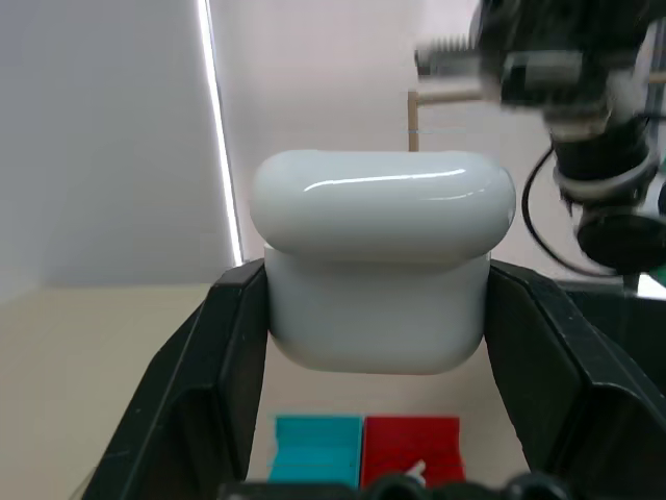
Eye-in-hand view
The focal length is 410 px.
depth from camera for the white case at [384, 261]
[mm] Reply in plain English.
From where the picture was taken, the white case at [384, 261] is about 85 mm away.
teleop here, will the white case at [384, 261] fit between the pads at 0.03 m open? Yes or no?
no
